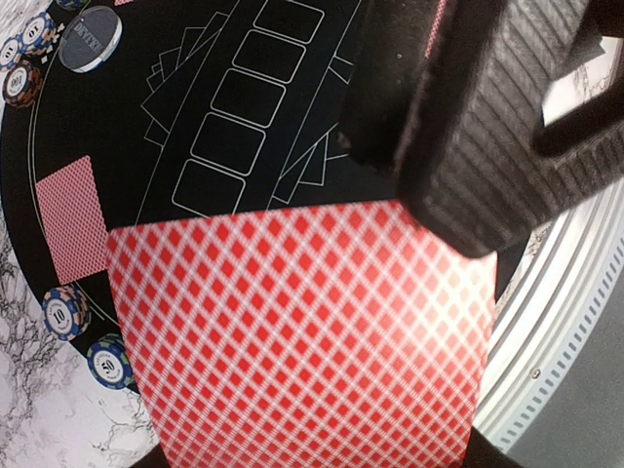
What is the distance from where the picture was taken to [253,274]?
4.8cm

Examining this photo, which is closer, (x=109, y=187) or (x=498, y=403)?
(x=109, y=187)

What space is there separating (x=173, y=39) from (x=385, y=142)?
0.753 feet

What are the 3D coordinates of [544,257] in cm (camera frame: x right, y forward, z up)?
(19.8, 24.1, -1.5)

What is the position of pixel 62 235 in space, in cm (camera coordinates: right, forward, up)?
(-20.2, 20.7, 0.4)

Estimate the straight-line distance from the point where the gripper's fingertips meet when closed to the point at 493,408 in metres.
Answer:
0.25

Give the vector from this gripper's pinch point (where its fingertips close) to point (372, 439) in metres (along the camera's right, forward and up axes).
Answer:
(0.009, -0.040, 0.016)

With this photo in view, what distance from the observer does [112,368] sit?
199 millimetres

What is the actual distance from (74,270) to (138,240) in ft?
0.77

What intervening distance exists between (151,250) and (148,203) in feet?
0.63

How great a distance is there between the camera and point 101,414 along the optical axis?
224 millimetres

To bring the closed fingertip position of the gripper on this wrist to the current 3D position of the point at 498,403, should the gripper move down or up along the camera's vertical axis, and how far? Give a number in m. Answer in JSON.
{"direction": "down", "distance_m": 0.099}

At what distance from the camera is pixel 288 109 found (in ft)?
0.70

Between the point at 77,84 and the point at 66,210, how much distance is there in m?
0.10

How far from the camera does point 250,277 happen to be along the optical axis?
0.05m

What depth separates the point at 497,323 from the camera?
0.24 meters

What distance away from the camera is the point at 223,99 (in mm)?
209

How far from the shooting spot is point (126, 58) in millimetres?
199

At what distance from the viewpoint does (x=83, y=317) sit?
202 mm

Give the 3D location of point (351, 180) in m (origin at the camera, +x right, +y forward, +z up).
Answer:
(0.023, 0.220, 0.041)

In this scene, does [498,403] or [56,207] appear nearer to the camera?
[56,207]

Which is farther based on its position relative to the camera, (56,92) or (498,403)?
(498,403)

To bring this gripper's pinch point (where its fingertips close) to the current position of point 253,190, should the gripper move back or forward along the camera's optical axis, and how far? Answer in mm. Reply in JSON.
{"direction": "forward", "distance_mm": 123}

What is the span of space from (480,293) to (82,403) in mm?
328

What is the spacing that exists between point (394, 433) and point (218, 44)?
0.821ft
